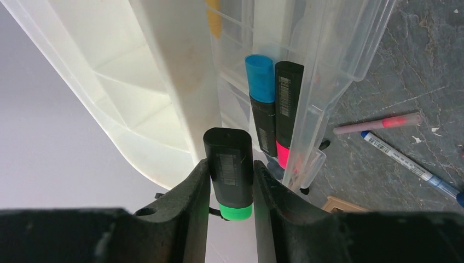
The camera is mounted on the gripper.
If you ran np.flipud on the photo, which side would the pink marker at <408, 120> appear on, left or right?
Right.
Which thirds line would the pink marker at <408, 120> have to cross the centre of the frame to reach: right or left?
Left.
